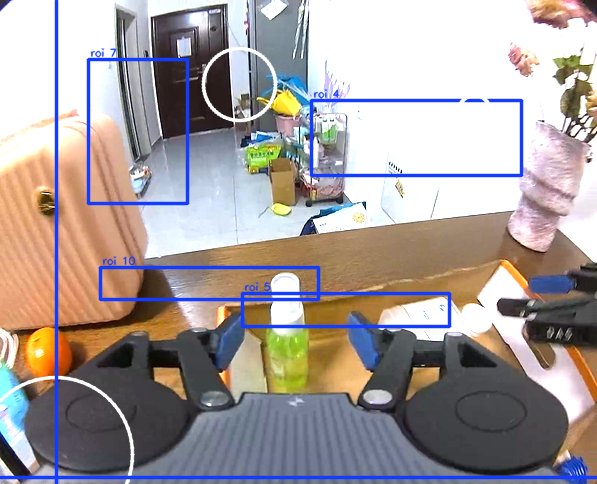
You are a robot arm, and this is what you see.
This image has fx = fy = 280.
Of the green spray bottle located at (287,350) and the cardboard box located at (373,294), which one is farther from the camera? The cardboard box.
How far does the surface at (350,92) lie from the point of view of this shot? ~1.57 m.
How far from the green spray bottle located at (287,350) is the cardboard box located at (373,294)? ~0.10 m.
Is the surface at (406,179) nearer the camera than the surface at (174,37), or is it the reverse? The surface at (406,179).
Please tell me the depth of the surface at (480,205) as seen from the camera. ~0.78 m.
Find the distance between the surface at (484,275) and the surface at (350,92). ~1.66 m.
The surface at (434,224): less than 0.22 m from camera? No.
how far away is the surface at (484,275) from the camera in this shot ~0.28 m.
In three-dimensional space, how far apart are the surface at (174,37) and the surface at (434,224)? ~4.45 m.
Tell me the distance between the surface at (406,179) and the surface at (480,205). ~0.45 m.
